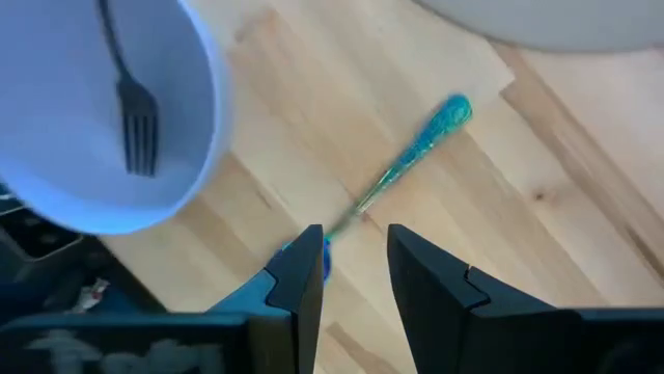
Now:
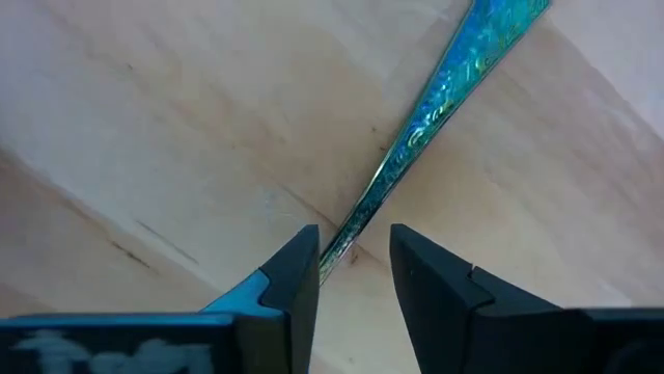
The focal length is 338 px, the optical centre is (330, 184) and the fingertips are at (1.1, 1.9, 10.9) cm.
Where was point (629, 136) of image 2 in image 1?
[500, 186]
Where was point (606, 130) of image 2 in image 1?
[489, 181]
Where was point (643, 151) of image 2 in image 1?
[507, 194]
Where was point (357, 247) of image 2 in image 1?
[366, 215]
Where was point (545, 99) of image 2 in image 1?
[462, 163]
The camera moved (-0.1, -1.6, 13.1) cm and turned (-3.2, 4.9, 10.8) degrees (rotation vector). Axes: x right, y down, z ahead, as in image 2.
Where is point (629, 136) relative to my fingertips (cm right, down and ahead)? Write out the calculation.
Same point in image 1: (500, 186)
Lens distortion: small
With the camera's turn undone = (500, 186) rotated by (3.2, -4.9, -10.8) degrees = (462, 139)
Shift in x = 462 - 629 = -167 px
Pixels from centre = 462 - 330 = 132 px
Depth = (focal length × move right - pixels from centre × move ahead) / shift = (338 × (-0.1) - 132 × 13.1) / (-167) = (-33.8 - 1729.2) / (-167) = -1763 / (-167) = 10.6 cm
Right of the camera = (x - centre x) × depth / focal length = (629 - 330) × 10.6 / 338 = 9.4 cm
Down from the camera = (y - centre y) × depth / focal length = (136 - 184) × 10.6 / 338 = -1.5 cm
From the fingertips = (right, down, depth) - fingertips = (9.4, -1.5, 10.6) - (1.1, 1.9, 10.9) = (8.3, -3.4, -0.3) cm
Would closing now pinch that exact spot? no
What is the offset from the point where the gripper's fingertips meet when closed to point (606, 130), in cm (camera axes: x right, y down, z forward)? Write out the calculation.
Same point in image 1: (489, 181)
Lens distortion: small
With the camera's turn undone = (489, 181) rotated by (3.2, -4.9, -10.8) degrees = (451, 136)
Shift in x = 451 - 606 = -155 px
Pixels from centre = 451 - 330 = 121 px
Depth = (focal length × move right - pixels from centre × move ahead) / shift = (338 × (-0.1) - 121 × 13.1) / (-155) = (-33.8 - 1585.1) / (-155) = -1618.9 / (-155) = 10.4 cm
Right of the camera = (x - centre x) × depth / focal length = (606 - 330) × 10.4 / 338 = 8.5 cm
Down from the camera = (y - centre y) × depth / focal length = (130 - 184) × 10.4 / 338 = -1.7 cm
From the fingertips = (right, down, depth) - fingertips = (8.5, -1.7, 10.4) - (1.1, 1.9, 10.9) = (7.4, -3.6, -0.5) cm
Would closing now pinch that exact spot? no
